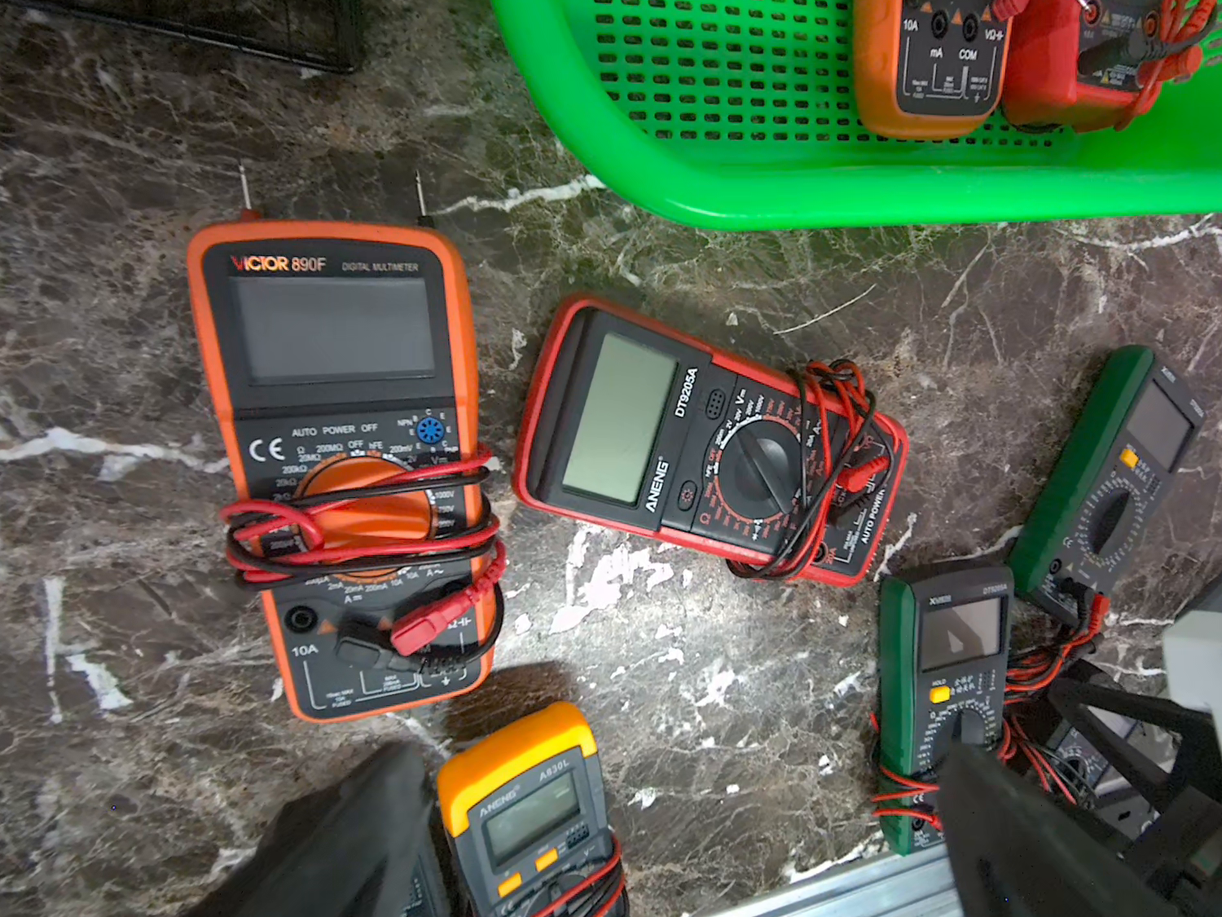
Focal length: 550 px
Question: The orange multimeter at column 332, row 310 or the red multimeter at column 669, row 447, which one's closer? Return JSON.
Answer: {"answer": "orange multimeter"}

